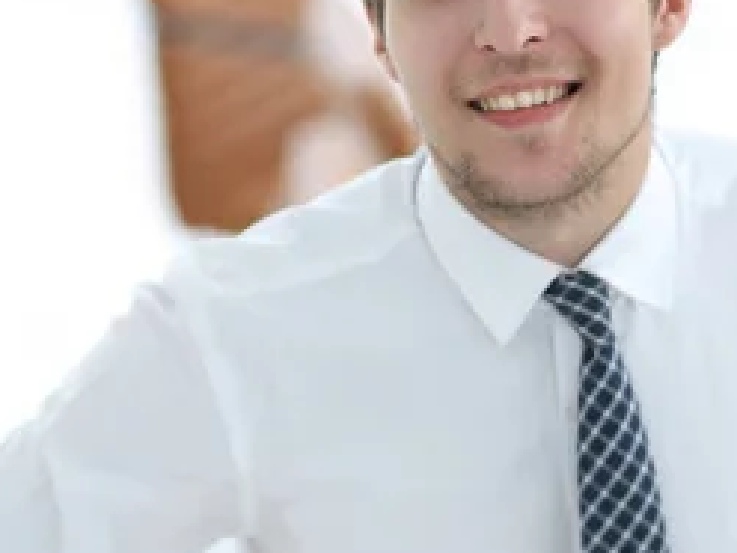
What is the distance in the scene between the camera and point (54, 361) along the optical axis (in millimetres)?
4228

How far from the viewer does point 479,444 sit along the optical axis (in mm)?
1694

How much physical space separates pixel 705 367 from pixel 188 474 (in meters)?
0.33

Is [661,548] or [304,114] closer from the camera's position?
[661,548]

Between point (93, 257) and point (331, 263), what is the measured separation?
2.87 m

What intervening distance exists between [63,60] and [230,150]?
5.48 ft

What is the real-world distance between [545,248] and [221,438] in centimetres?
23

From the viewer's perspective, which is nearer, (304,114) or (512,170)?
(512,170)

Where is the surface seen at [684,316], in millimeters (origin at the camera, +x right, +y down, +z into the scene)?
(197, 25, 1704)

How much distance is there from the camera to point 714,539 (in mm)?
1723

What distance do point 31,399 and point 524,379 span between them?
2.50 metres

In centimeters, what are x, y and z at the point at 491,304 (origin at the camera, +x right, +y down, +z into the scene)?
(8, 2, 167)

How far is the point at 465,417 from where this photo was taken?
66.6 inches

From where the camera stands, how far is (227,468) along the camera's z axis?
1677mm

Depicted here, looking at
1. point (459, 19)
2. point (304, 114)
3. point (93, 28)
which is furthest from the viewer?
point (93, 28)

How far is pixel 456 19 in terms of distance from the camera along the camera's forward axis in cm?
158

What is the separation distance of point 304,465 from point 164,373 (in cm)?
10

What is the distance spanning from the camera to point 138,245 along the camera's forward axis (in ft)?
15.0

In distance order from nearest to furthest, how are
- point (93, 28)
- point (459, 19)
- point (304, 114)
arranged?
1. point (459, 19)
2. point (304, 114)
3. point (93, 28)

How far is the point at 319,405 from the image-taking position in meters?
1.68

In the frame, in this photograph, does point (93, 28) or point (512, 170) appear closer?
point (512, 170)

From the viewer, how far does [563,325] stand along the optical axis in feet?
5.51

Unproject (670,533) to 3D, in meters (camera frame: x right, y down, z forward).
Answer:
(0.19, 0.16, 1.72)
